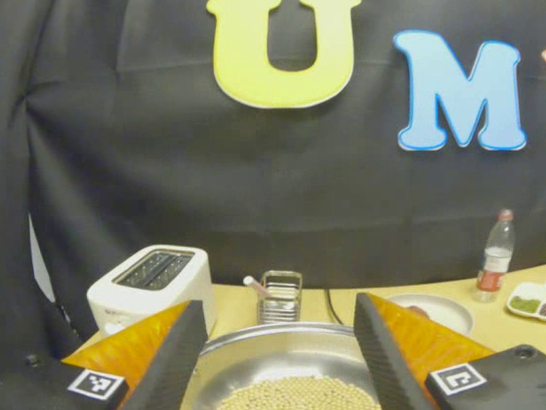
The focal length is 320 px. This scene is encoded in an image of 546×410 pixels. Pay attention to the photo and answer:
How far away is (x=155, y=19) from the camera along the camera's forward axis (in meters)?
0.584

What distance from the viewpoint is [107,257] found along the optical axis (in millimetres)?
707

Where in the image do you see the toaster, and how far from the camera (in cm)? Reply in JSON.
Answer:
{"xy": [149, 288], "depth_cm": 41.9}

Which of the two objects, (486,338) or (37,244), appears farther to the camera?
(37,244)

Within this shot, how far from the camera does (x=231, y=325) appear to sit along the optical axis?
0.582 metres

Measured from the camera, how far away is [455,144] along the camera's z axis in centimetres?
62.0

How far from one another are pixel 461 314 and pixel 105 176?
2.809 feet

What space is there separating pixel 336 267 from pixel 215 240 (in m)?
0.294

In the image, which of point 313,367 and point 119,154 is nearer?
point 313,367

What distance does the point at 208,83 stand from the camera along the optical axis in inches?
24.11

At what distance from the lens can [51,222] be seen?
0.666 metres

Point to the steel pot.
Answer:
(286, 406)

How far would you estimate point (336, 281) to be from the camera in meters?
0.738

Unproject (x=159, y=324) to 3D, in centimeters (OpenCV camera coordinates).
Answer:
(-4.7, 5.9, 11.7)

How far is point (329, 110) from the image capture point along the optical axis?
0.621 meters

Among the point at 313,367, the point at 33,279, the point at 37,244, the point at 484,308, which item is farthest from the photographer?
the point at 37,244

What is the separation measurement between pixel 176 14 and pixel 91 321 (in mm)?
994

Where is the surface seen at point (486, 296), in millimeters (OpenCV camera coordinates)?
(472, 249, 552)

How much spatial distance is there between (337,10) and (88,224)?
0.840 metres
